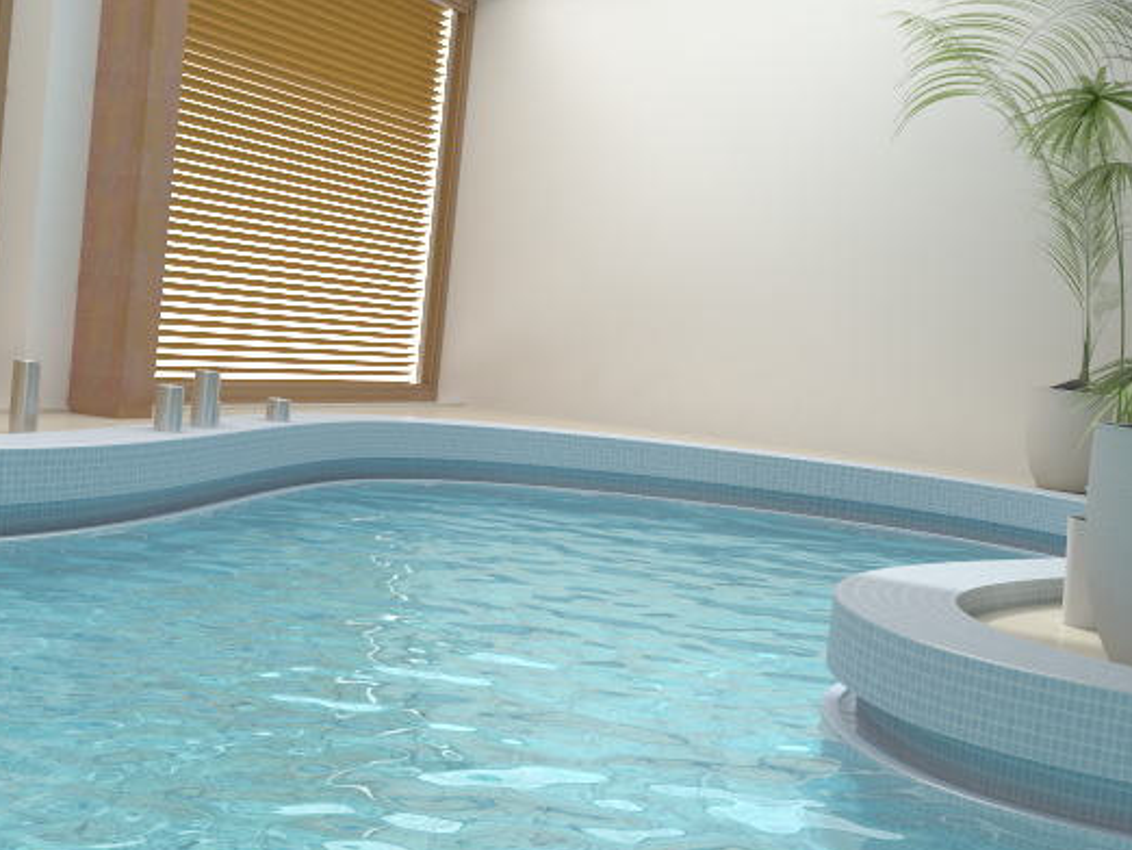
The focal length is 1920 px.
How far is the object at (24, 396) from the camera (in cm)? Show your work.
Opposite edges: (27, 359), (22, 432)
Physical size ≈ 30.8 cm
Apparent size = √((27 − 22)² + (432 − 359)²) = 73 px
Distance = focal length × physical size ÷ apparent size = 1920 × 30.8 ÷ 73 = 810.1 cm
